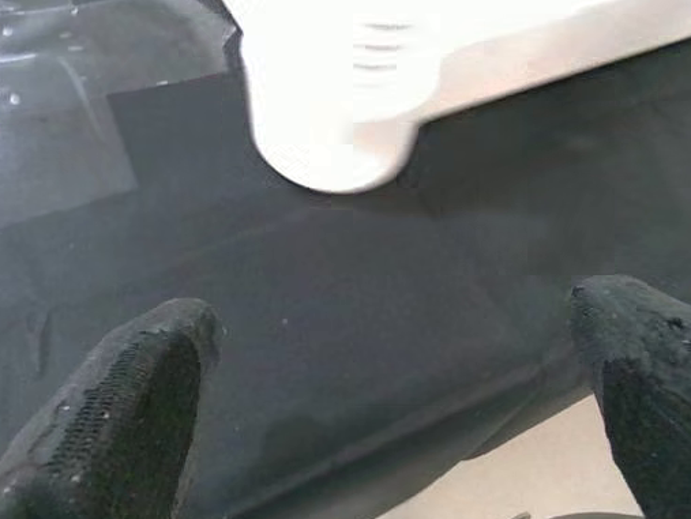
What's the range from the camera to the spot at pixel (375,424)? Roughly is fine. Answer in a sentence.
The camera sees the spot at pixel (375,424) at a depth of 181 mm.
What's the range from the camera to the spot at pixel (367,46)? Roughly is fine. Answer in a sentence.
The camera sees the spot at pixel (367,46) at a depth of 158 mm.
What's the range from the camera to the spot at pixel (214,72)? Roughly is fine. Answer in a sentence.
The camera sees the spot at pixel (214,72) at a depth of 247 mm.
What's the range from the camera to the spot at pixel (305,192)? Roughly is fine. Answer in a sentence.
The camera sees the spot at pixel (305,192) at a depth of 221 mm.
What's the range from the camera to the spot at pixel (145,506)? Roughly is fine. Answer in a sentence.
The camera sees the spot at pixel (145,506) at a depth of 72 mm.
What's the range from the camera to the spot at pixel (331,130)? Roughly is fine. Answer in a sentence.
The camera sees the spot at pixel (331,130) at a depth of 193 mm.
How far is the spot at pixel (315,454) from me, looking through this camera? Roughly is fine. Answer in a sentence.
The distance between the lens and the spot at pixel (315,454) is 177 mm.
